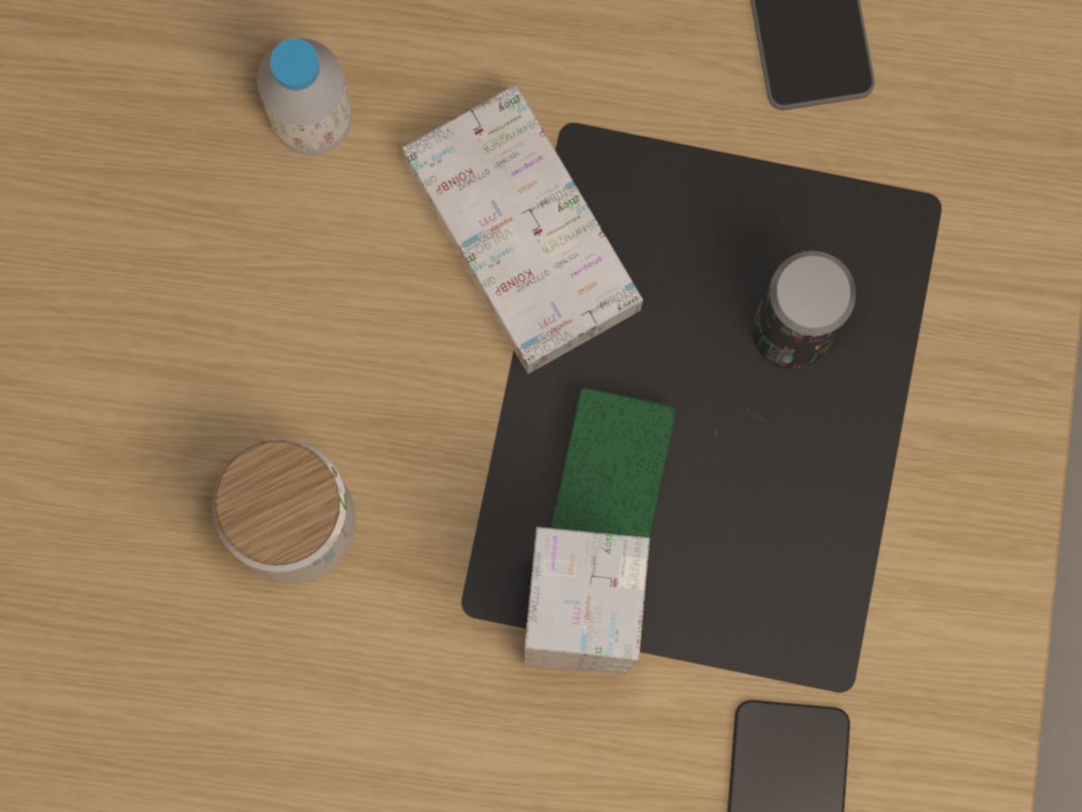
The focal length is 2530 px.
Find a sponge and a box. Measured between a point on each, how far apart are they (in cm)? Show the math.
Sponge: pixel (613, 465), depth: about 163.8 cm
Box: pixel (522, 228), depth: about 165.7 cm
Difference across the image: about 16.5 cm
Depth difference = 165.7 - 163.8 = 1.9 cm
Distance = sqrt(difference across the image^2 + depth difference^2) = sqrt(16.5^2 + 1.9^2) = 16.6 cm
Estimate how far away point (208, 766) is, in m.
1.642
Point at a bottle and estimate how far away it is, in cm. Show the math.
Pixel: (305, 96)
Opposite edges: (266, 109), (344, 83)
Size in pixels = sqrt((344 - 266)^2 + (109 - 83)^2) = 82 px
Actual size: about 5.3 cm
Distance from the camera = focal length * actual size / size in pixels = 2530 * 5.3 / 82 = 163.5 cm
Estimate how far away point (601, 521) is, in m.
1.633
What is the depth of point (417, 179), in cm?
168.6
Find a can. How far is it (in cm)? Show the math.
Pixel: (803, 309)
Opposite edges: (765, 291), (840, 329)
Size in pixels = sqrt((840 - 765)^2 + (329 - 291)^2) = 84 px
Actual size: about 5.1 cm
Distance from the camera = focal length * actual size / size in pixels = 2530 * 5.1 / 84 = 153.6 cm
